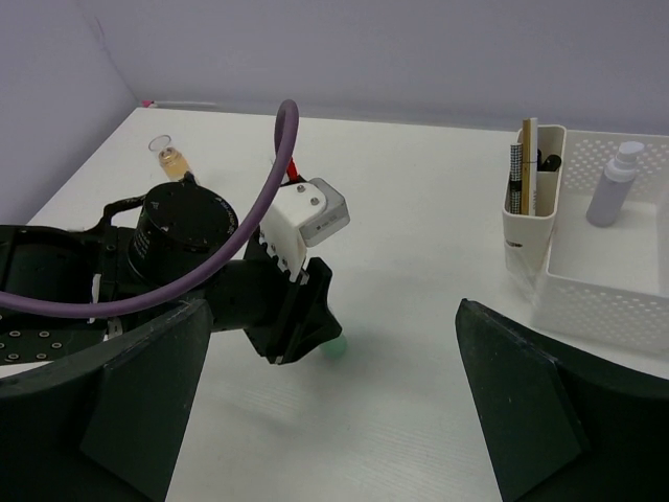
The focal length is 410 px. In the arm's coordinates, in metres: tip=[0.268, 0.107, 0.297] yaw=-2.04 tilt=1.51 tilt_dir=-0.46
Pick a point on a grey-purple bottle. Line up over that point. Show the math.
Grey-purple bottle: at (619, 173)
Spot straight below the gripper: (404, 462)
Error right in the image ≈ 0.254 m
Error up in the image ≈ 0.246 m
Image right, in the arm's axes = (cos(yaw), sin(yaw)) = (cos(-2.04), sin(-2.04)) = (-0.452, -0.892)
Image up, in the arm's axes = (-sin(yaw), cos(yaw)) = (0.892, -0.452)
Move = error right × image right + error up × image up = 0.254 × (-0.452, -0.892) + 0.246 × (0.892, -0.452) = (0.105, -0.338) m
Goal = tip + move = (0.268, 0.107) + (0.105, -0.338) = (0.373, -0.231) m
Length of the move = √(0.105² + (-0.338)²) = 0.354 m
Lined up to begin with (within 0.02 m)? 0.354 ≥ 0.02, so no
